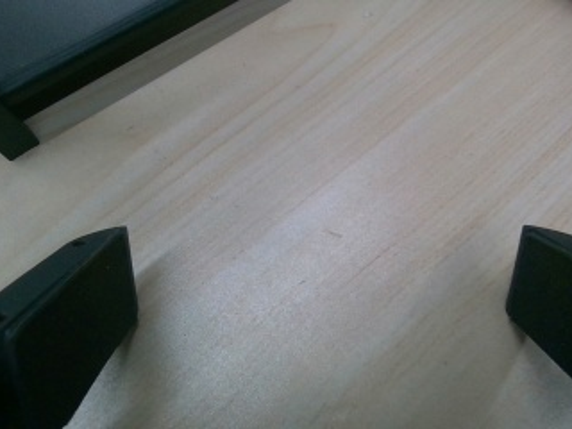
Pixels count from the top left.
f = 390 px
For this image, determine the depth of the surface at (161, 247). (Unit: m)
0.140 m from the camera.
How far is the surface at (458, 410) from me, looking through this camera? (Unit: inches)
Maybe 4.5 in.
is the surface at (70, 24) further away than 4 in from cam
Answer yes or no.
yes
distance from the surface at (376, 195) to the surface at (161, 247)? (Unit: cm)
8.3 cm
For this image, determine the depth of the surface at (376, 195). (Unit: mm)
The surface at (376, 195) sits about 151 mm away.
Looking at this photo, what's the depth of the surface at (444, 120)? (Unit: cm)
Maybe 16.9 cm.
